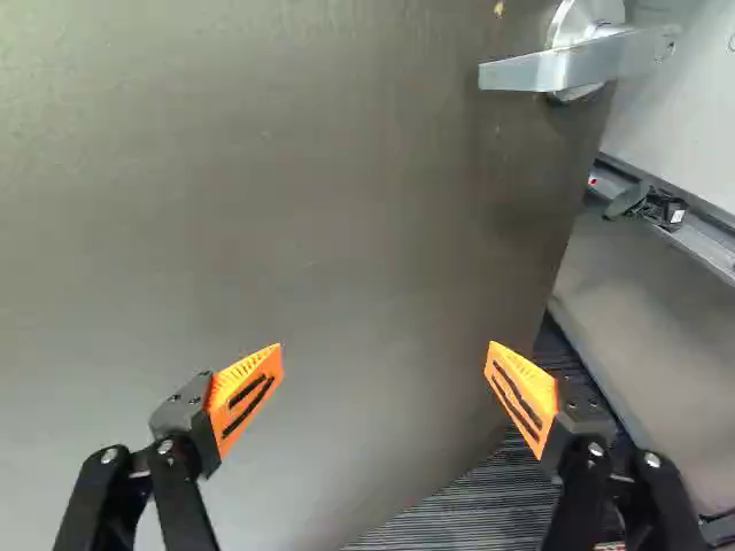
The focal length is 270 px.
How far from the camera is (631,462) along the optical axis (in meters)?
0.101

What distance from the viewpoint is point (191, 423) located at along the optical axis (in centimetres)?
10.9

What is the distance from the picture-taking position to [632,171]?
2.304 feet

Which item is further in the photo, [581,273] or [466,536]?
[581,273]

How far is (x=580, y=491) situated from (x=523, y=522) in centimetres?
95.4

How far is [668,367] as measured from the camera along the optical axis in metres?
0.723

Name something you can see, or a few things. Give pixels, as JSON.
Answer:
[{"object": "rail", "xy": [701, 247]}, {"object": "lever handle", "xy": [546, 69]}]

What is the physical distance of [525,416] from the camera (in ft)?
0.443

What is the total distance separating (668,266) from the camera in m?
0.738

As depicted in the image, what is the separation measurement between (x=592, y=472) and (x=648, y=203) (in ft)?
2.607

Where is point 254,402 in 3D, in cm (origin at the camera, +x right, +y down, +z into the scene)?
(-7.0, 6.6, 15.6)

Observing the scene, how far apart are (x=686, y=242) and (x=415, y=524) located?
38.41 inches

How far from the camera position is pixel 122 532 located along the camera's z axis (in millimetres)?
88

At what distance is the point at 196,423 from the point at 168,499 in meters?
0.029

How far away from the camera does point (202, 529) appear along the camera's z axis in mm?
78

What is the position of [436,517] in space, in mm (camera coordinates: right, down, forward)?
(176, 674, 790)

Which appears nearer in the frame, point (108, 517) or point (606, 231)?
point (108, 517)

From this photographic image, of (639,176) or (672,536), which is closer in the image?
(672,536)
